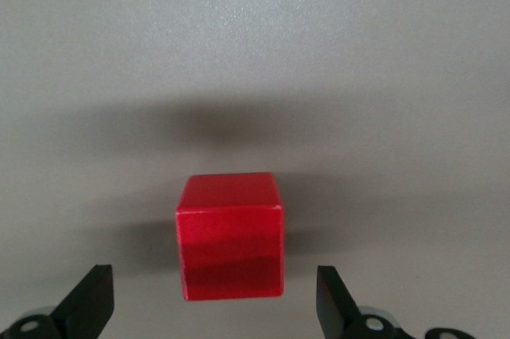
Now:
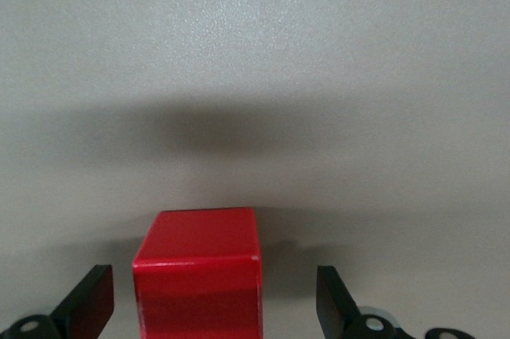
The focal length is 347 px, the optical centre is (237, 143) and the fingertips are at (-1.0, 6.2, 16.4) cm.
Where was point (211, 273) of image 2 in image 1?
[242, 219]
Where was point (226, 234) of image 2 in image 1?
[251, 191]
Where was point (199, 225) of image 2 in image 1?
[227, 185]
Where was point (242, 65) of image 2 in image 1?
[264, 47]
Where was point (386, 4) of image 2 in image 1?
out of view
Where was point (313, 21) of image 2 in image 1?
[326, 9]
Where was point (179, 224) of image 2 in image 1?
[210, 184]
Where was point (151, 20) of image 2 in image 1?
[186, 6]
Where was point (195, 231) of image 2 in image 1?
[224, 189]
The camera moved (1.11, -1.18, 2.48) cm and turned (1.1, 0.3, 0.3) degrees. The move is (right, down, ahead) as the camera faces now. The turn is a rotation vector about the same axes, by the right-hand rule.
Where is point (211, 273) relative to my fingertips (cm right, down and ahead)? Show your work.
Same point in image 1: (242, 219)
Lens distortion: small
With the camera's turn undone = (242, 219) rotated by (-1.1, -0.3, -0.3) degrees = (241, 226)
Parallax in y = 226 - 273 = -47 px
Pixels from centre = 226 - 143 = 83 px
Depth = (focal length * move down - pixels from centre * move ahead) / parallax = (347 * (-1.18) - 83 * 2.48) / (-47) = (-409.46 - 205.84) / (-47) = -615.3 / (-47) = 13.1 cm
Right of the camera = (x - centre x) * depth / focal length = (211 - 237) * 13.1 / 347 = -1.0 cm
Down from the camera = (y - centre y) * depth / focal length = (273 - 143) * 13.1 / 347 = 4.9 cm
Offset = (right, down, depth) - fingertips = (-1.0, 4.9, 13.1) - (-1.0, 6.2, 16.4) = (0.0, -1.3, -3.3) cm
Between the fingers? maybe
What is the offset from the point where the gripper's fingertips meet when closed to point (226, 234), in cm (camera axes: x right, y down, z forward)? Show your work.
Same point in image 1: (251, 191)
Lens distortion: small
With the camera's turn undone = (251, 191) rotated by (-1.1, -0.3, -0.3) degrees = (249, 198)
Parallax in y = 198 - 234 = -36 px
Pixels from centre = 198 - 143 = 55 px
Depth = (focal length * move down - pixels from centre * move ahead) / parallax = (347 * (-1.18) - 55 * 2.48) / (-36) = (-409.46 - 136.4) / (-36) = -545.86 / (-36) = 15.2 cm
Right of the camera = (x - centre x) * depth / focal length = (226 - 237) * 15.2 / 347 = -0.5 cm
Down from the camera = (y - centre y) * depth / focal length = (234 - 143) * 15.2 / 347 = 4.0 cm
Offset = (right, down, depth) - fingertips = (-0.5, 4.0, 15.2) - (-1.0, 6.2, 16.4) = (0.5, -2.2, -1.2) cm
Between the fingers? no
